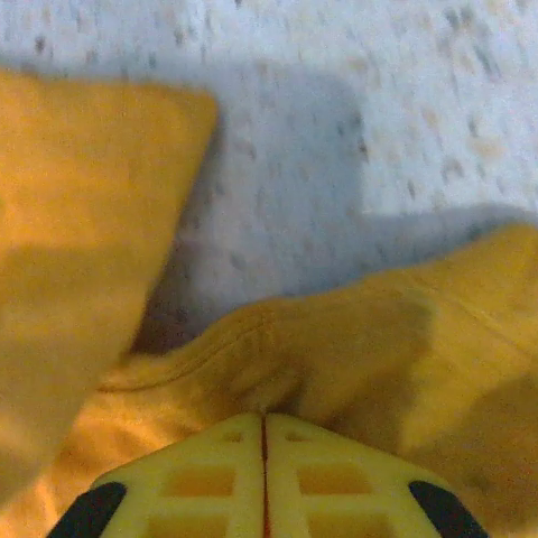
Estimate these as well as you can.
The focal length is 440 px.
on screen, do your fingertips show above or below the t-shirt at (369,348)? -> Below
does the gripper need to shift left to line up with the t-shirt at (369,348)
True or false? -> False
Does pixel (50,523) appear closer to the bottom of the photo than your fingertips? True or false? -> True
